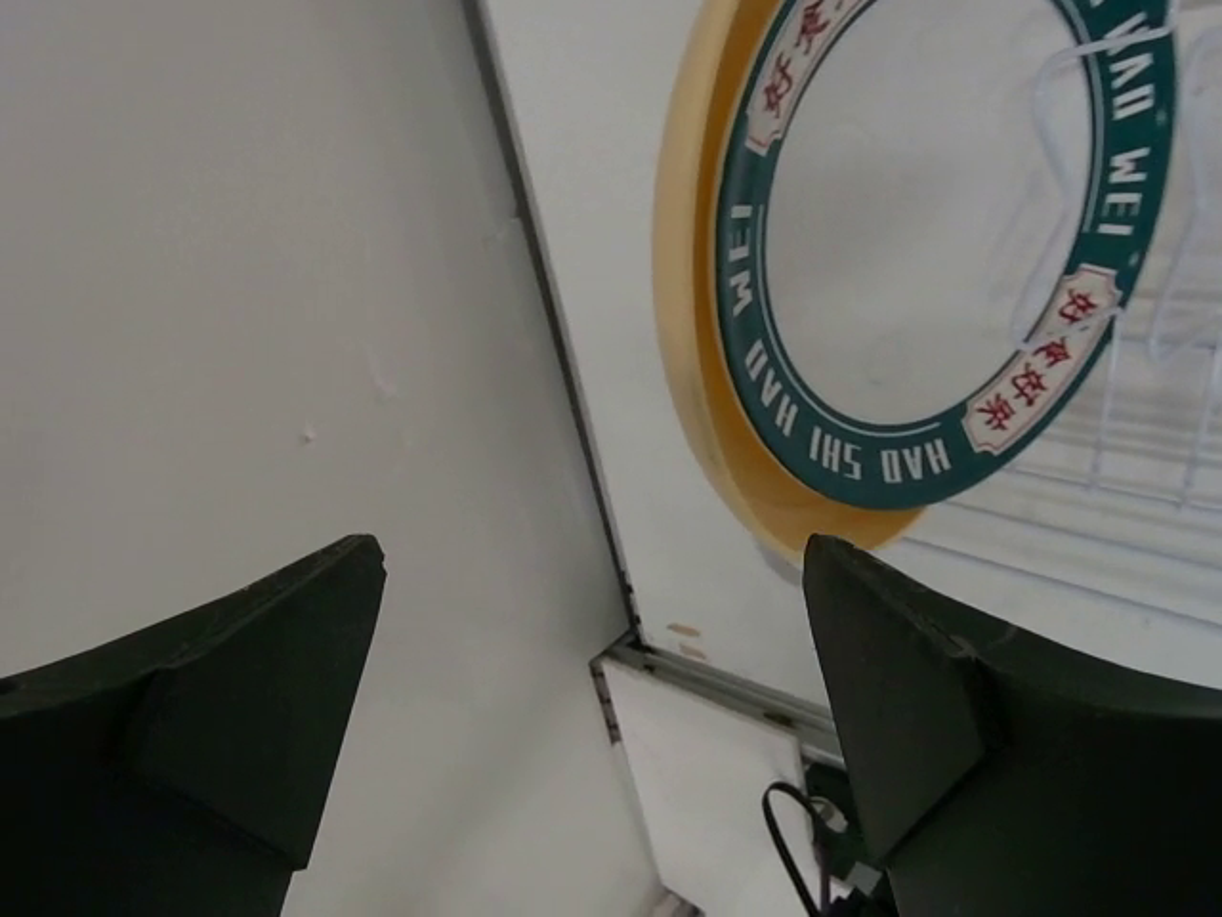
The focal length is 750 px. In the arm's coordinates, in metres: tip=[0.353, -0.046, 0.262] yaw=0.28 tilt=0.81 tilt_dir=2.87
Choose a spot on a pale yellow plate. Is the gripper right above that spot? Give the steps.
Pale yellow plate: at (783, 511)
Spot straight below the gripper: (884, 363)
Error right in the picture ≈ 0.002 m
Error up in the picture ≈ -0.027 m
Picture right, in the arm's axes = (cos(yaw), sin(yaw)) = (cos(0.28), sin(0.28)) = (0.961, 0.276)
Picture up, in the arm's axes = (-sin(yaw), cos(yaw)) = (-0.276, 0.961)
Move = error right · picture right + error up · picture up = 0.002 · (0.961, 0.276) + (-0.027) · (-0.276, 0.961) = (0.009, -0.025) m
Goal = tip + move = (0.353, -0.046) + (0.009, -0.025) = (0.362, -0.071) m
Distance to move = √(0.009² + (-0.025)²) = 0.027 m
Lined up (within 0.02 m)? 0.027 ≥ 0.02, so no
